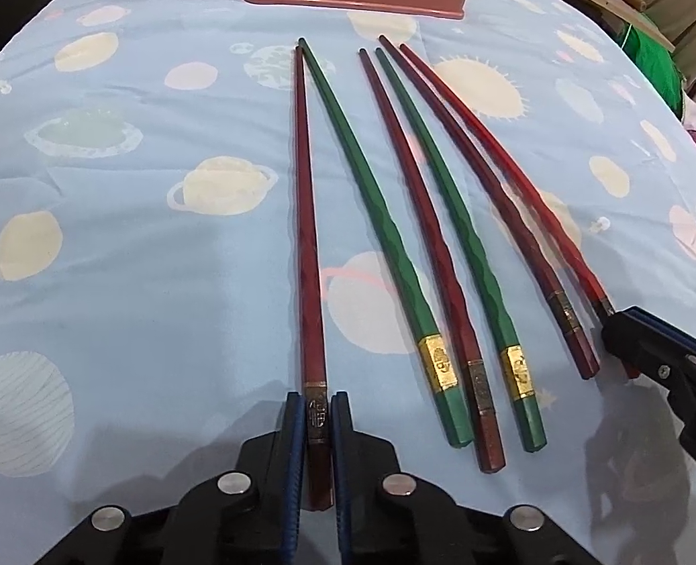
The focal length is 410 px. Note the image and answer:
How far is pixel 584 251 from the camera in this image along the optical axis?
0.184 m

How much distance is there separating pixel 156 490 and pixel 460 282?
0.133 metres

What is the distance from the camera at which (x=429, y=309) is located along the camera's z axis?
0.486 ft

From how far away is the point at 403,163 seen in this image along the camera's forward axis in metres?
0.184

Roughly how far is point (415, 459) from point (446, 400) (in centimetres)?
2.2

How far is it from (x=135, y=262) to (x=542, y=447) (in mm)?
166

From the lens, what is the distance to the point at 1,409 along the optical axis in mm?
100

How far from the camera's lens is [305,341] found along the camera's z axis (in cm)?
13.6

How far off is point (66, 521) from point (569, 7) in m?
0.737

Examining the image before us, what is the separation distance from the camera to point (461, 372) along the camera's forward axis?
0.142 meters

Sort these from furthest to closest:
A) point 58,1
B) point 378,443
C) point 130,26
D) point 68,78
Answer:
1. point 58,1
2. point 130,26
3. point 68,78
4. point 378,443

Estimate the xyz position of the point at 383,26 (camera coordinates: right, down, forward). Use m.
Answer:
(0.028, -0.181, 0.252)

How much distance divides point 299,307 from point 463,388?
2.55 inches

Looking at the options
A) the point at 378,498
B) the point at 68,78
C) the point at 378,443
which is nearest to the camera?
the point at 378,498

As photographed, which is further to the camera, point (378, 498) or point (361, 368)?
point (361, 368)

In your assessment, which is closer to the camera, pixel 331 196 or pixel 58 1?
pixel 331 196

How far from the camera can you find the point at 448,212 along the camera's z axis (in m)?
0.177

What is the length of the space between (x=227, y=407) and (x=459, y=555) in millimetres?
88

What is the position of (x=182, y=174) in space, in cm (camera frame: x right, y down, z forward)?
(-6.9, -4.6, 16.1)

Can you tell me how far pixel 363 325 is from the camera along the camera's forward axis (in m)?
0.143

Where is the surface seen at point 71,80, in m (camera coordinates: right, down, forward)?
(-0.160, -0.122, 0.182)

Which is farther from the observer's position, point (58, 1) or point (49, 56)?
point (58, 1)

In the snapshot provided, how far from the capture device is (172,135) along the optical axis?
171mm
